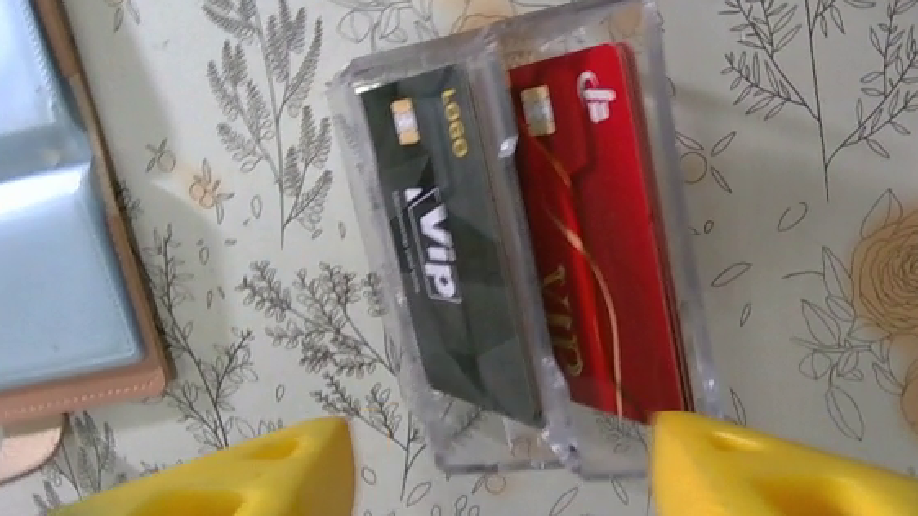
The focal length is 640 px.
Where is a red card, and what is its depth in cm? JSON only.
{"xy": [580, 152], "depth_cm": 13.9}
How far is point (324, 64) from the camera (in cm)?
18.8
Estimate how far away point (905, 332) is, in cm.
19.4
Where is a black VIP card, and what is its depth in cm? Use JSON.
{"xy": [420, 116], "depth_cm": 15.4}
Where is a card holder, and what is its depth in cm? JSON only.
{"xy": [64, 340], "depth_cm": 19.4}
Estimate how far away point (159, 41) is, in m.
0.189
